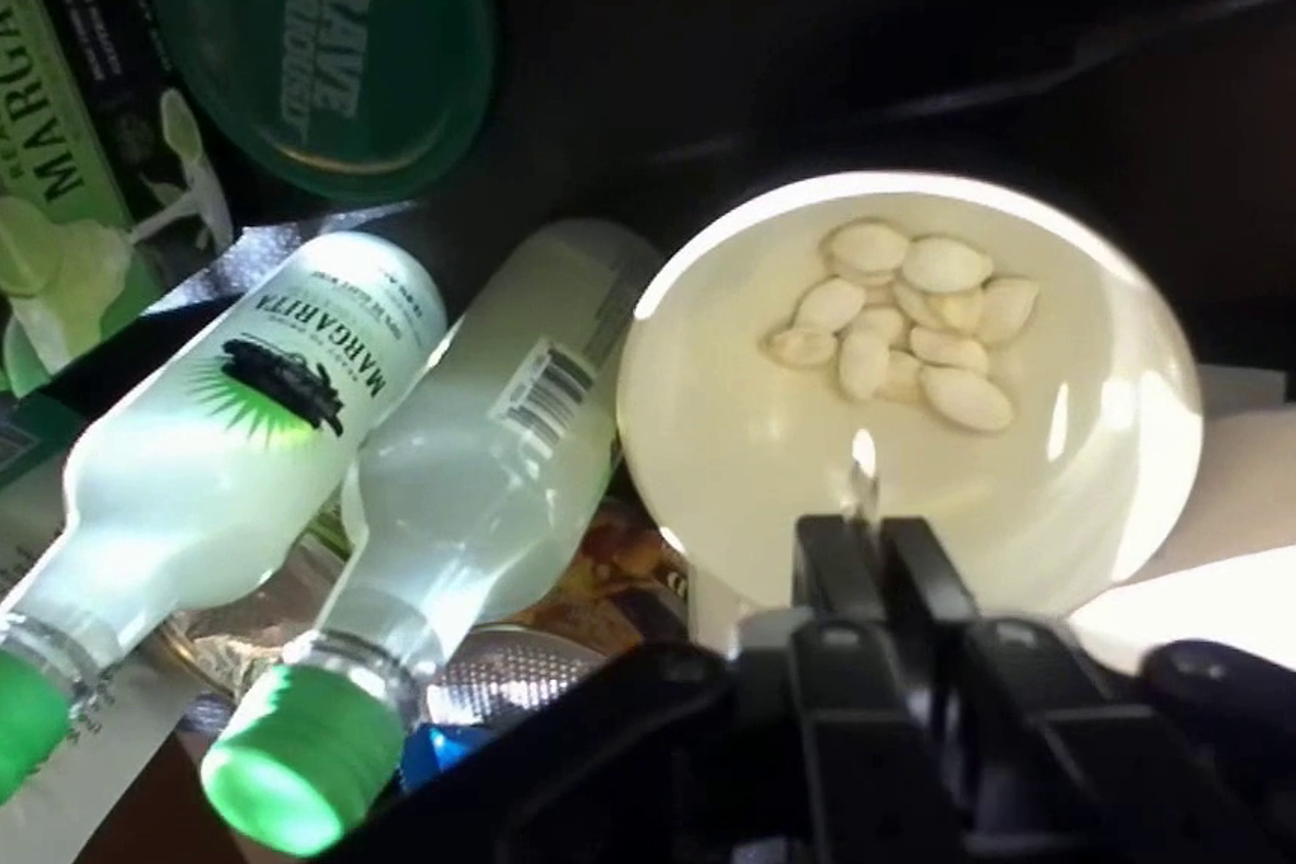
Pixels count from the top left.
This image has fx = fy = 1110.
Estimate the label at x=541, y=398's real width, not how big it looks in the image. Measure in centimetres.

1.5 centimetres

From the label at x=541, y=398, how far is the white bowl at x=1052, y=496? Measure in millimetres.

116 millimetres

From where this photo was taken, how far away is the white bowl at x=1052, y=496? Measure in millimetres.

247 millimetres

